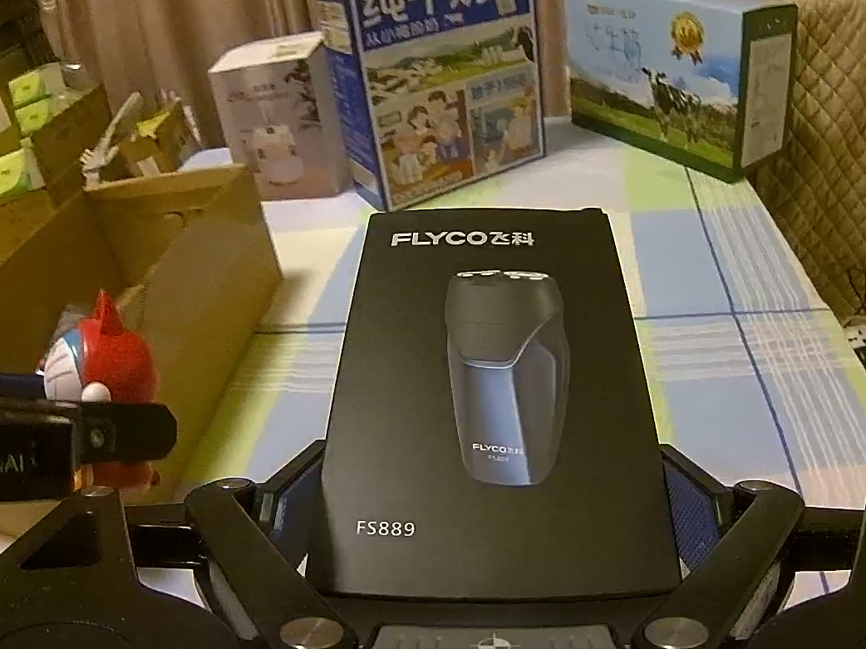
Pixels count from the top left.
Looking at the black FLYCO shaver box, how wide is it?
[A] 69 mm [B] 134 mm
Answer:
A
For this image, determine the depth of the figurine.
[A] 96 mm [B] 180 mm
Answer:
B
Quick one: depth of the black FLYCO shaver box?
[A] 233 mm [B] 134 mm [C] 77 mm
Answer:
B
